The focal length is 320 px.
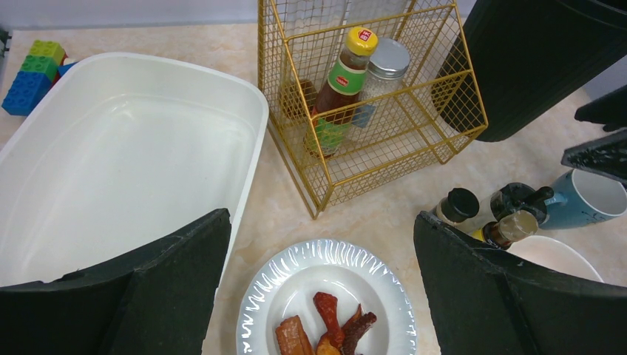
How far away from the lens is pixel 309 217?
46.5 cm

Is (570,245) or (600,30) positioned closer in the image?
(600,30)

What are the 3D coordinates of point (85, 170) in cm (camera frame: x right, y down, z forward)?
(-32.2, -1.0, 43.7)

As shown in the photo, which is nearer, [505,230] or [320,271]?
[505,230]

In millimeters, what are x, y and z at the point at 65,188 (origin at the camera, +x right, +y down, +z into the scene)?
(-336, 15, 418)

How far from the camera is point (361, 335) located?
1.223ft

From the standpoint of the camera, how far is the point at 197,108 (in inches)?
19.90

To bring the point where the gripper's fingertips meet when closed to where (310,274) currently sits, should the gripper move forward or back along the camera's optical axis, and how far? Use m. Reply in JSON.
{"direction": "forward", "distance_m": 0.256}

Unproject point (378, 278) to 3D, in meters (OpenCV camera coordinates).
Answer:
(0.075, 0.127, 0.401)

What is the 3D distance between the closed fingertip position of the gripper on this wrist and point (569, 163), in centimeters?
23.0

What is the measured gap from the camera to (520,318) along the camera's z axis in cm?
7.0

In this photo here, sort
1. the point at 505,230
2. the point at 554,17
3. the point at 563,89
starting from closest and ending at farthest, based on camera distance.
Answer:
the point at 505,230
the point at 554,17
the point at 563,89

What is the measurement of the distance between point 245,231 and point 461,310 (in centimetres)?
37.2

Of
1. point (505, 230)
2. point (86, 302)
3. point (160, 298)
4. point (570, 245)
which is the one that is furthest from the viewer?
point (570, 245)

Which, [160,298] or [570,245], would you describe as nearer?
[160,298]

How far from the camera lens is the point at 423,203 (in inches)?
19.95

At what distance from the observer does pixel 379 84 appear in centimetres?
38.4

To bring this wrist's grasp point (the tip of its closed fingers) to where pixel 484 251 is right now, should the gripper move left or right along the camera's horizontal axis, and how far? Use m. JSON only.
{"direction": "right", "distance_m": 0.050}

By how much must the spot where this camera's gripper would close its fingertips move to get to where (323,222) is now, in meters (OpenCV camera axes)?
(0.007, 0.046, 0.315)

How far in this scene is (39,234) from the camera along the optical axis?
15.30 inches

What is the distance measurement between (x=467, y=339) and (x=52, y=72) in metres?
0.610

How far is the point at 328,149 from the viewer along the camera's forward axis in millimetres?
443

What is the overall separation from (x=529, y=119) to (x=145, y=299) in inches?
24.08

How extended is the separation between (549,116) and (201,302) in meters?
0.767

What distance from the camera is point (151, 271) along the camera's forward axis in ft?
0.268

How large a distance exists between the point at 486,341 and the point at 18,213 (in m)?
0.493

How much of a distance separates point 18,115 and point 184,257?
54.9cm
